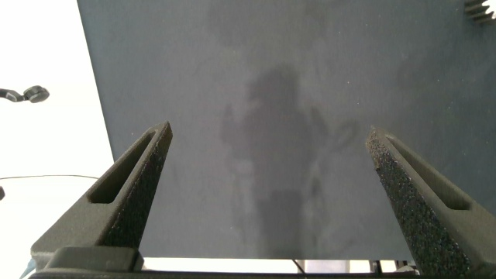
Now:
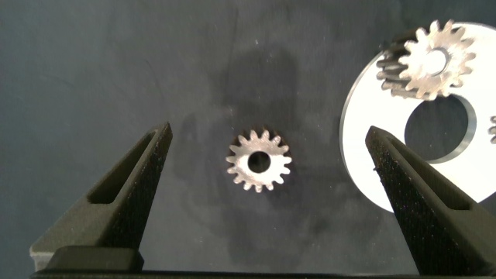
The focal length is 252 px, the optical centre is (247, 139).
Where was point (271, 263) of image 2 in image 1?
[439, 95]
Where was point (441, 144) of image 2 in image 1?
out of view
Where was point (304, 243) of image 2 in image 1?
[471, 89]
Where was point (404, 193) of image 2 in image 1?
on the gripper
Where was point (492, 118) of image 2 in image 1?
out of view
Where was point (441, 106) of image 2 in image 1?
out of view
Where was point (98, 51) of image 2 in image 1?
out of view
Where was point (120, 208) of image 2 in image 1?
on the gripper
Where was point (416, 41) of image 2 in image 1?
out of view
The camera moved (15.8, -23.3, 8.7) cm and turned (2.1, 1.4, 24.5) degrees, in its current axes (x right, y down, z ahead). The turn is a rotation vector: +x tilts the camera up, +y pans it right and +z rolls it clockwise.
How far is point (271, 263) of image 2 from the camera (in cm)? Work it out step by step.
Match in image 1: (439, 95)
Lens distortion: small
With the camera's turn undone = (439, 95) rotated by (-2.1, -1.4, -24.5) degrees = (395, 33)
Parallax in y = 33 - 263 = -230 px
Pixels from centre = 33 - 139 = -106 px
Depth = (focal length * move down - pixels from centre * move ahead) / parallax = (252 * (-23.3) - (-106) * 8.7) / (-230) = (-5871.6 - (-922.2)) / (-230) = -4949.4 / (-230) = 21.5 cm
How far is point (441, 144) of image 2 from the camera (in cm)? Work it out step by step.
Match in image 1: out of view, so can't triangulate
Depth by eye ≈ 18.9 cm
